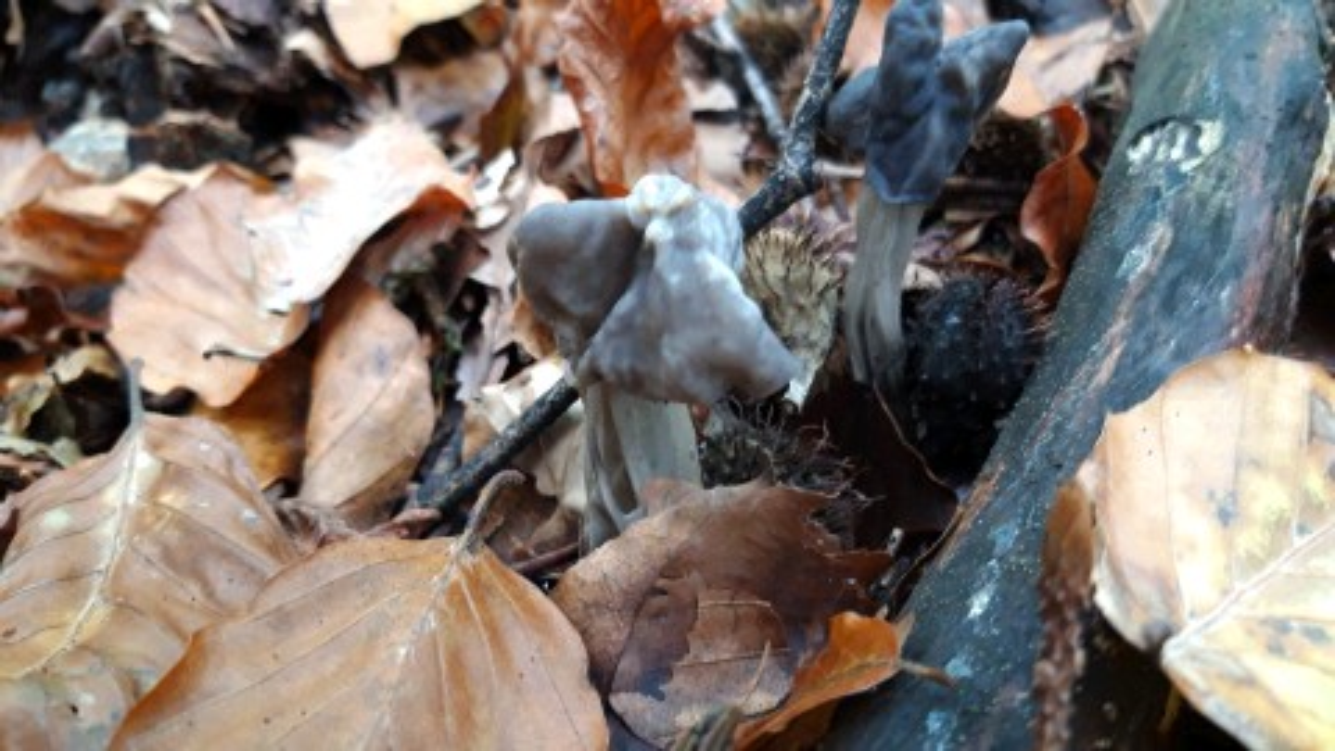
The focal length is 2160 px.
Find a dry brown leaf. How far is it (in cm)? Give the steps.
Position in the image: (365, 404)
Edges: (357, 527), (374, 287)
Apparent size = √((374 - 357)² + (527 - 287)²) = 241 px
Actual size ≈ 3.6 cm
Distance = focal length × actual size / apparent size = 2160 × 3.6 / 241 = 32.3 cm
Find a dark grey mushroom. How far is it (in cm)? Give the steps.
Position in the image: (646, 329)
Edges: (635, 184), (638, 515)
Apparent size = √((638 - 635)² + (515 - 184)²) = 331 px
Actual size ≈ 3.8 cm
Distance = focal length × actual size / apparent size = 2160 × 3.8 / 331 = 24.8 cm
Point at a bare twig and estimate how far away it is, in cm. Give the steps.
Position in the image: (507, 446)
Edges: (438, 507), (574, 385)
Apparent size = √((574 - 438)² + (507 - 385)²) = 183 px
Actual size ≈ 2.5 cm
Distance = focal length × actual size / apparent size = 2160 × 2.5 / 183 = 29.5 cm
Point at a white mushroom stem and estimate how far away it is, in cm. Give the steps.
Position in the image: (880, 290)
Edges: (871, 385), (885, 201)
Apparent size = √((885 - 871)² + (385 - 201)²) = 185 px
Actual size ≈ 2.6 cm
Distance = focal length × actual size / apparent size = 2160 × 2.6 / 185 = 30.4 cm
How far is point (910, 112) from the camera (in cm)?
28.1
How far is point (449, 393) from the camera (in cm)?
33.6
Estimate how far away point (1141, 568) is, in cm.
22.6
